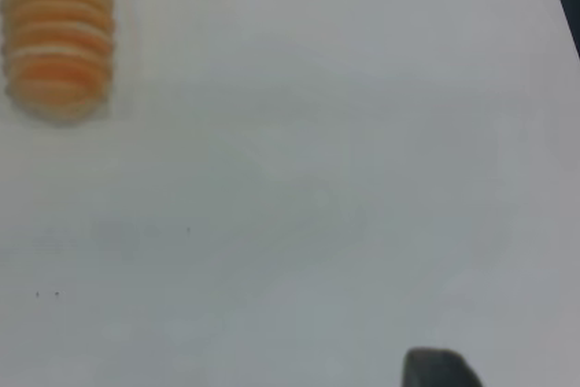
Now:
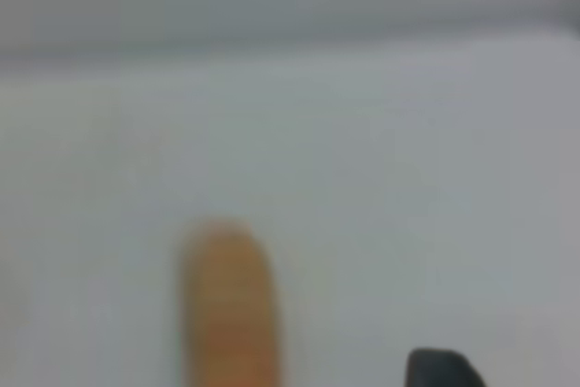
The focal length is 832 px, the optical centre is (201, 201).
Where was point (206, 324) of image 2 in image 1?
[38, 20]
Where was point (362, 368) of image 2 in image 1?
[207, 76]
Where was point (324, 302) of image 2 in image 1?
[171, 7]
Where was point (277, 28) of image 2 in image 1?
out of view
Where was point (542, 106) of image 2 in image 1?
out of view
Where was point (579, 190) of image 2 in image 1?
out of view
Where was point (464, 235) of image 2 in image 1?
out of view
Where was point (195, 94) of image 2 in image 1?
out of view
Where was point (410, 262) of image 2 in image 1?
out of view
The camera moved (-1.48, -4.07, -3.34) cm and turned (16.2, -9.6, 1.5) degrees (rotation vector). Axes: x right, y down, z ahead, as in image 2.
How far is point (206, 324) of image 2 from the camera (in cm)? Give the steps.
Match in image 1: (38, 20)
Lens distortion: small
Corrected for the turn = (38, 20) rotated by (-16.2, 9.6, -1.5) degrees = (181, 262)
Disparity in y = 262 - 324 = -62 px
Pixels from centre = 262 - 201 = 61 px
Depth = (focal length * move down - pixels from centre * move ahead) / disparity = (832 * (-4.07) - 61 * (-3.34)) / (-62) = (-3386.24 - (-203.74)) / (-62) = -3182.5 / (-62) = 51.3 cm
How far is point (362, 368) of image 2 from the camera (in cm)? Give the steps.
Match in image 1: (207, 76)
Lens distortion: small
Corrected for the turn = (207, 76) rotated by (-16.2, 9.6, -1.5) degrees = (348, 311)
Disparity in y = 311 - 368 = -57 px
Pixels from centre = 311 - 201 = 110 px
Depth = (focal length * move down - pixels from centre * move ahead) / disparity = (832 * (-4.07) - 110 * (-3.34)) / (-57) = (-3386.24 - (-367.4)) / (-57) = -3018.84 / (-57) = 53.0 cm
